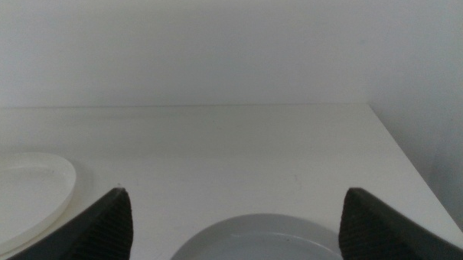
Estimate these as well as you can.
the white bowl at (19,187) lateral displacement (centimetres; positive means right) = -26
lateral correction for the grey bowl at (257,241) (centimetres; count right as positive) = +3
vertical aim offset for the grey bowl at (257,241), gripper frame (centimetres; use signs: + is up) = -15
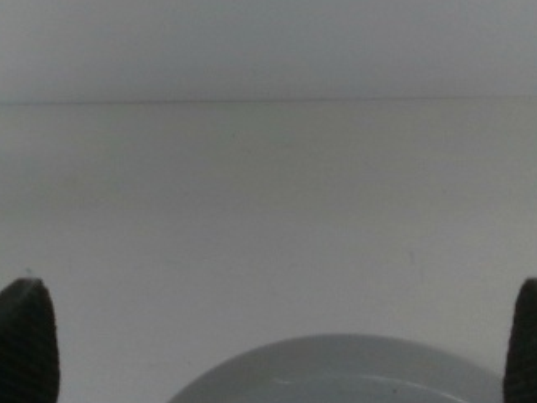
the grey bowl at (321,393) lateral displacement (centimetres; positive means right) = +3
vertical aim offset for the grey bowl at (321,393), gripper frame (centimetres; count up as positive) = -15
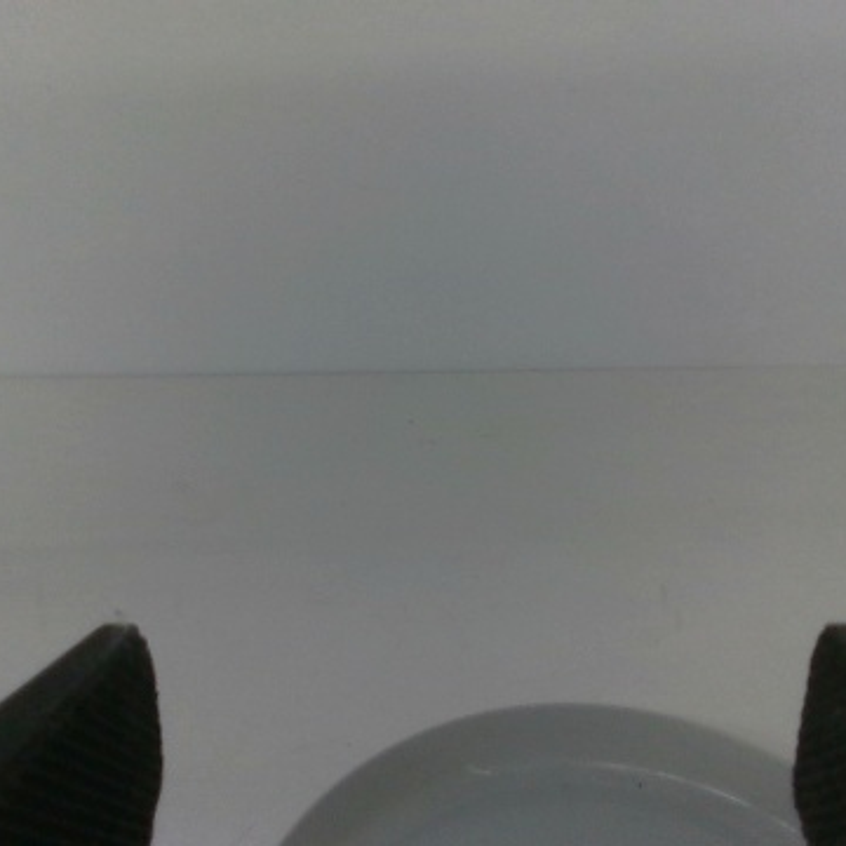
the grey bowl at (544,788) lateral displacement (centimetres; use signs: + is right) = +3
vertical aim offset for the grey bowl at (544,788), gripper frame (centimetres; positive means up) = -16
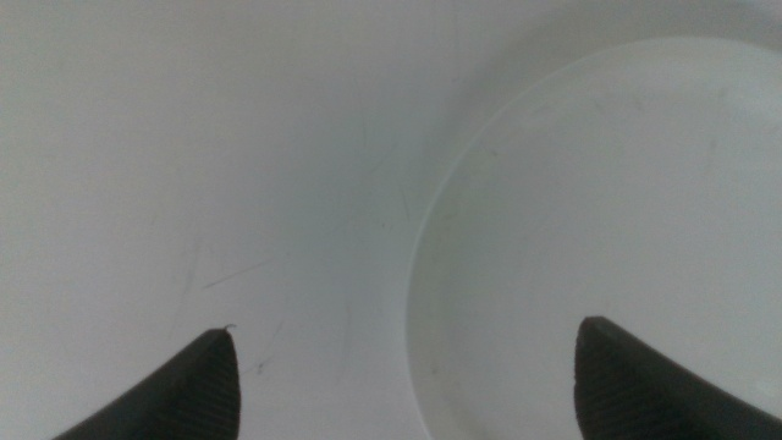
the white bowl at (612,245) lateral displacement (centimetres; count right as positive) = +7
